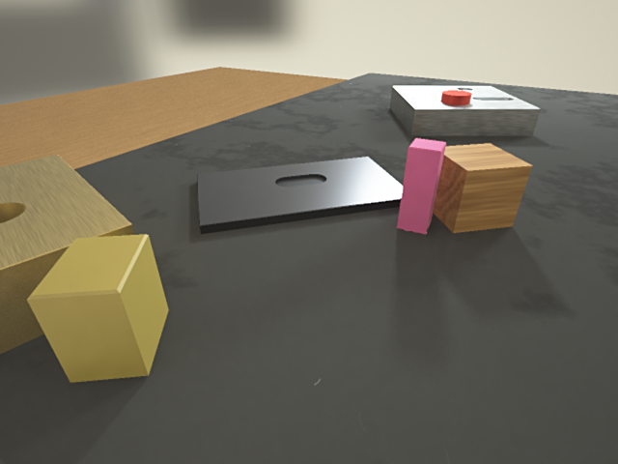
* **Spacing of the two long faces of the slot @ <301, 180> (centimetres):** 2.5 cm
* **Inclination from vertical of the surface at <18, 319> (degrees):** 0°
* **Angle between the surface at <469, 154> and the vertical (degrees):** 90°
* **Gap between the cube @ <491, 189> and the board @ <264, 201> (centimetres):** 1.0 cm
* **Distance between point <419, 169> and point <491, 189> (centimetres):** 6.1 cm
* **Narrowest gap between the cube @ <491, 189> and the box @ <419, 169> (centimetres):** 0.9 cm
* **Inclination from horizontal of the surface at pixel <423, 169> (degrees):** 90°
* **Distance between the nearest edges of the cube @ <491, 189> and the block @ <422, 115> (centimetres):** 19.6 cm
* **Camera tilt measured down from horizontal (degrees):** 31°
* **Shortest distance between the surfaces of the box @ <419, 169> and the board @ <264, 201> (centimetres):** 1.7 cm
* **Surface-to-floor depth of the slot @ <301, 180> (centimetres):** 0.4 cm
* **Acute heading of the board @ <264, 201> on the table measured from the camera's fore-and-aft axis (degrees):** 75°
